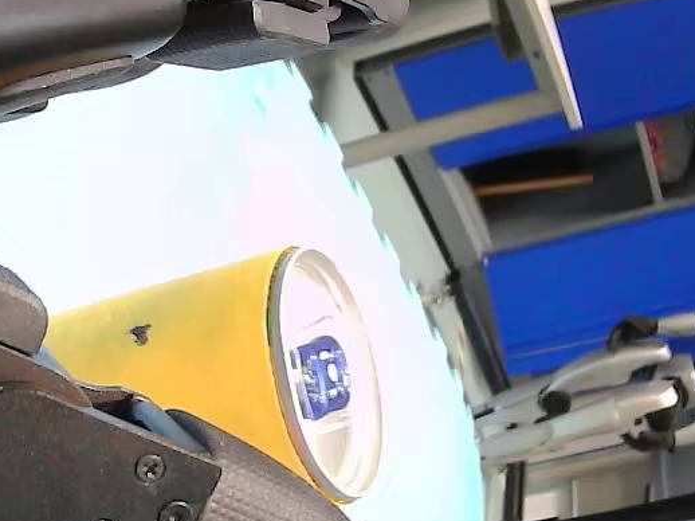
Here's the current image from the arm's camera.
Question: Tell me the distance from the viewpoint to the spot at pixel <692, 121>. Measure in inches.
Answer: 108.1 in

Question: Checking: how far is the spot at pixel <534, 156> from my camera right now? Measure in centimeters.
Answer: 301.5 cm

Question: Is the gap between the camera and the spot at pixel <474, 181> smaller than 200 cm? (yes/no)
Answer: no

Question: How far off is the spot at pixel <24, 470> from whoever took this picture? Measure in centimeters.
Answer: 11.3 cm

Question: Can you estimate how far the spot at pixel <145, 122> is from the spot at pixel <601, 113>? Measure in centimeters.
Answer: 233.6 cm

